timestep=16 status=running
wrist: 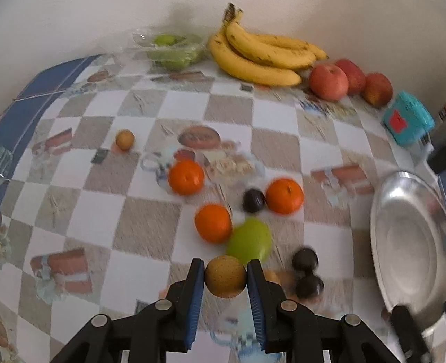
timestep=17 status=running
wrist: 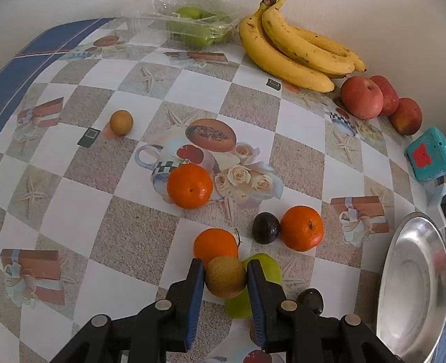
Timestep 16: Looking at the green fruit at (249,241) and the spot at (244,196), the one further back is the spot at (244,196).
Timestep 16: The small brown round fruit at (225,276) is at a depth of 10.6 centimeters.
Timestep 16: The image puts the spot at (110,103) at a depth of 29.7 centimeters.
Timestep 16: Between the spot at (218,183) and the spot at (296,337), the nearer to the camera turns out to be the spot at (296,337).
